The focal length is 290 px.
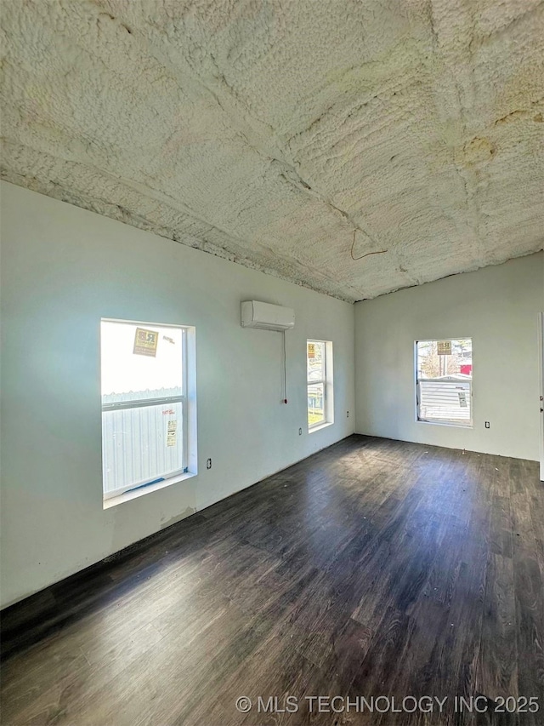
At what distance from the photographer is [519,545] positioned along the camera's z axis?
7.66ft

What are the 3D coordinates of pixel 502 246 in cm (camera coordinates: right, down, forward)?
(310, -156, 385)

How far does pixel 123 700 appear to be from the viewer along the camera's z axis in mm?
1262

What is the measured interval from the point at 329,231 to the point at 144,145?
1.84 metres

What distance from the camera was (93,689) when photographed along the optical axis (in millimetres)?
1306

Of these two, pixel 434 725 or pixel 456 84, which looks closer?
pixel 434 725

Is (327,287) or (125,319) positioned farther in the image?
(327,287)

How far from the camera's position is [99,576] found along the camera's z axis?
2012 mm

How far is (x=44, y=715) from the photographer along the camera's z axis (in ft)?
3.98

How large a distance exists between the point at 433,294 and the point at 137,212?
477cm

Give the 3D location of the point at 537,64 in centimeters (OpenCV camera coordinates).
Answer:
(136, -152, 146)

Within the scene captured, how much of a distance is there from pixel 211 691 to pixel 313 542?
4.14 ft

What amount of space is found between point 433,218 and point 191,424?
10.6 ft

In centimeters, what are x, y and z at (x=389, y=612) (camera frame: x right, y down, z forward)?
(71, 149, 172)

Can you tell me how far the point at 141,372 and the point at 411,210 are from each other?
2.93 metres

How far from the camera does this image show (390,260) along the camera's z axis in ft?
12.7

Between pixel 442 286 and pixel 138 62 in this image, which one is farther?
pixel 442 286

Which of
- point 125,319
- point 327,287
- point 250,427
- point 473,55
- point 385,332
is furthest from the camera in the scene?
point 385,332

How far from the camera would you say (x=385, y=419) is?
553 cm

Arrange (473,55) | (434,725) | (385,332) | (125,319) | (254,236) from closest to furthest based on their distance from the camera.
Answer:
(434,725), (473,55), (125,319), (254,236), (385,332)

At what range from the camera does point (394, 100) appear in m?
1.59

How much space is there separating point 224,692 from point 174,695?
8.7 inches

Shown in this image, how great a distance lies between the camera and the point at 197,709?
123 centimetres
